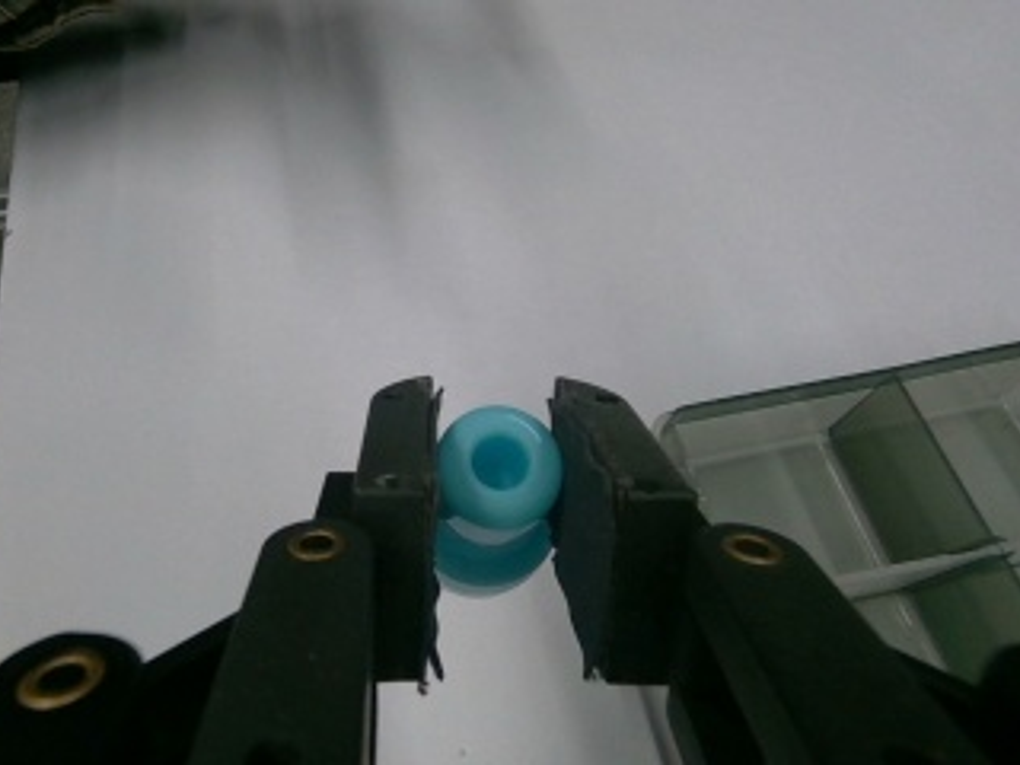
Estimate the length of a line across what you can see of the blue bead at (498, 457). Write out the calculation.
Physical size ~ 1.4 cm
Opposite edges: (498, 406), (498, 527)
Apparent size = 527 - 406 = 121 px
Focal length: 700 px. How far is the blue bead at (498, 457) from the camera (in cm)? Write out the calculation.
Depth = focal length * physical size / apparent size = 700 * 1.4 / 121 = 8.1 cm
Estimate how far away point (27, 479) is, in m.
0.22
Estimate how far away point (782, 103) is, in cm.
29.4
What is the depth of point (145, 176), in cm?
28.0
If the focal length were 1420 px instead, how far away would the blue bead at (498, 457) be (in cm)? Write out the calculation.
Depth = focal length * physical size / apparent size = 1420 * 1.4 / 121 = 16.4 cm
